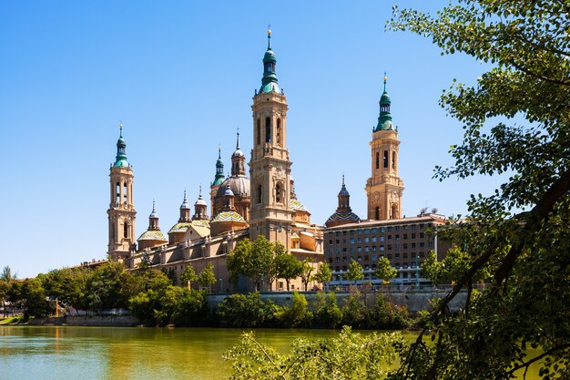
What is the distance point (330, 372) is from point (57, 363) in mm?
36725

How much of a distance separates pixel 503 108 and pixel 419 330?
3671mm

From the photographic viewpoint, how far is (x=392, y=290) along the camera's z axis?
248ft

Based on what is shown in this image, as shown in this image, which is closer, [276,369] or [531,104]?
[531,104]

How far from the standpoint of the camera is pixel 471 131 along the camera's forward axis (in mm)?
10602

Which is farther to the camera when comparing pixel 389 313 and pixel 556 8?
pixel 389 313

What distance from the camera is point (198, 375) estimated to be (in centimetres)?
3650

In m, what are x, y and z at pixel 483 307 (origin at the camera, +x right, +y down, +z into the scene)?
(2.63, 1.55, 8.88)

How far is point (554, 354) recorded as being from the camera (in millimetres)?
8445

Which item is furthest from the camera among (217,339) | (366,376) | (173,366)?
(217,339)

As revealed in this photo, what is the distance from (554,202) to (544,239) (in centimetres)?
66

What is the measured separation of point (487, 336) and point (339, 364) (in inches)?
196

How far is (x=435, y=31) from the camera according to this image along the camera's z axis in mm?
10164

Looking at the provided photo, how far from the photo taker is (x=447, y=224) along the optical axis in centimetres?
1051

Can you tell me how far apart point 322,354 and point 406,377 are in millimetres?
3989

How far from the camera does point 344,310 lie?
7575 centimetres

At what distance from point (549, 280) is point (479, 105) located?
141 inches

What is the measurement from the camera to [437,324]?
8836 mm

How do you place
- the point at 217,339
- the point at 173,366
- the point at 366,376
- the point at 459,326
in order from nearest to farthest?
the point at 459,326, the point at 366,376, the point at 173,366, the point at 217,339

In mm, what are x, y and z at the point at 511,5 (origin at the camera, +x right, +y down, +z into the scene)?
(3143, -2555, 9328)

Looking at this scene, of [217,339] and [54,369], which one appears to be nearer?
[54,369]

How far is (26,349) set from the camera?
5603cm

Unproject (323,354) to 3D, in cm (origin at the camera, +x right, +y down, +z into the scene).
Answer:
(75, 319, 1300)
